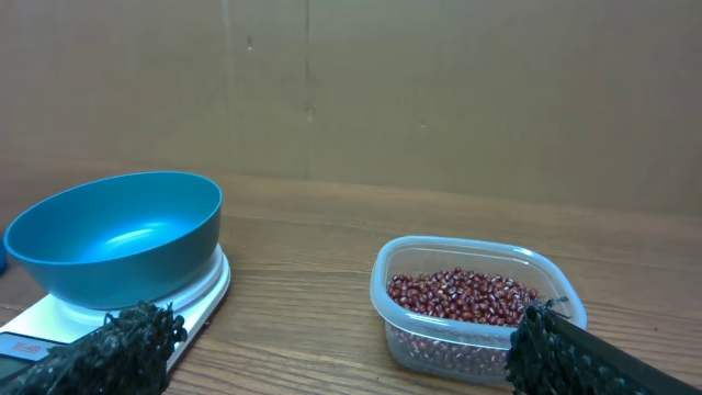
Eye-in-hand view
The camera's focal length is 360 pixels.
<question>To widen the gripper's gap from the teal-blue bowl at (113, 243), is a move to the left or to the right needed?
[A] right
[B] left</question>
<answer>A</answer>
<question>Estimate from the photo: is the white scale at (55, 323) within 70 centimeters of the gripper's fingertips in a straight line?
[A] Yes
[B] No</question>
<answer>A</answer>
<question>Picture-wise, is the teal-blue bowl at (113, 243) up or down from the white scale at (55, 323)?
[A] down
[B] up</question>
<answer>B</answer>
